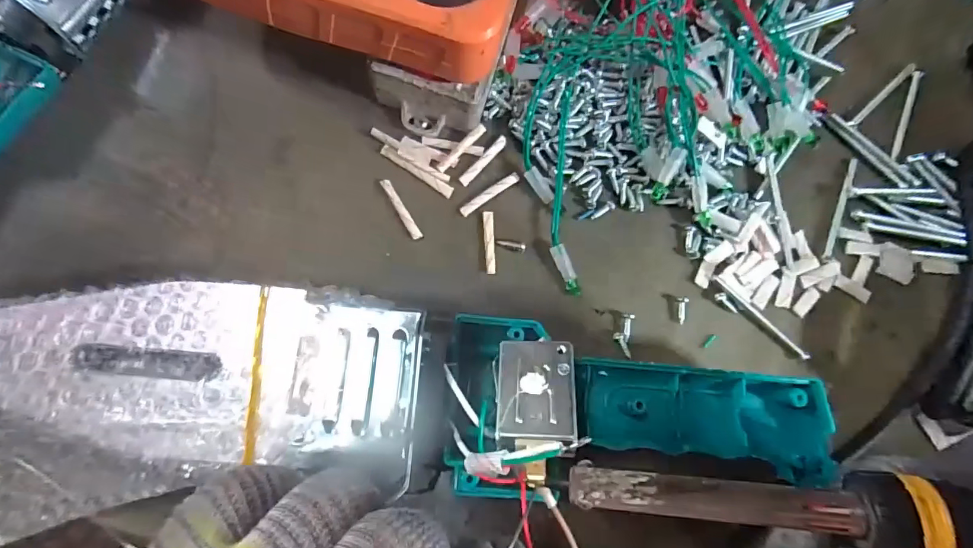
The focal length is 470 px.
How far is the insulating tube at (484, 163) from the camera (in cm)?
22.4
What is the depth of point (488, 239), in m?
0.22
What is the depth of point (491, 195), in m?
0.22
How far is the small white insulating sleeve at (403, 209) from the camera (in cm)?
21.7
